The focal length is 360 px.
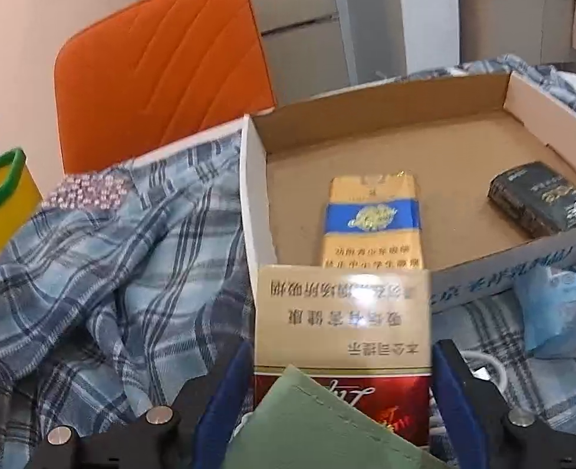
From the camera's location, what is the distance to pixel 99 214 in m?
0.289

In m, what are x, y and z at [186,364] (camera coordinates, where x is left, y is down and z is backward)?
(0.053, 0.064, -0.170)

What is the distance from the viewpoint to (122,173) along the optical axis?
35.5 centimetres

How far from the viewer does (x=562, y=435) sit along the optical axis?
5.7cm

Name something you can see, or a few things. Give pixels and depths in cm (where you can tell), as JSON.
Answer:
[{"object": "cardboard tray", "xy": [253, 188]}, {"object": "red-and-gold carton", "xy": [341, 323], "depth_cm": 11.0}]

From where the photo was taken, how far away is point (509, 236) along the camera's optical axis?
0.186 meters

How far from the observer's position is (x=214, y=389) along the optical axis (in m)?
0.087

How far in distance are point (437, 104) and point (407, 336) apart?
23.9 centimetres

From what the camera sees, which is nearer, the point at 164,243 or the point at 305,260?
the point at 305,260

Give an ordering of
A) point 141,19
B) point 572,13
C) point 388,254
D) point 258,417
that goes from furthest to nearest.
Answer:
point 572,13 → point 141,19 → point 388,254 → point 258,417

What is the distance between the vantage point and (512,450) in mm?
57

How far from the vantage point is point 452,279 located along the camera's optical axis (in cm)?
14.3

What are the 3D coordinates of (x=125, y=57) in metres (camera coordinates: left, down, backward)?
(0.231, -0.242, -0.422)

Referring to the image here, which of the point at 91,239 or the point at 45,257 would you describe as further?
the point at 91,239

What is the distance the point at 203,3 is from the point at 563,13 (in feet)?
5.291

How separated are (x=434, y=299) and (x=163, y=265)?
6.95 inches

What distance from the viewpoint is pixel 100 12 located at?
42.17 inches

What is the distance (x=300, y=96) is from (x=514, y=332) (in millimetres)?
1000
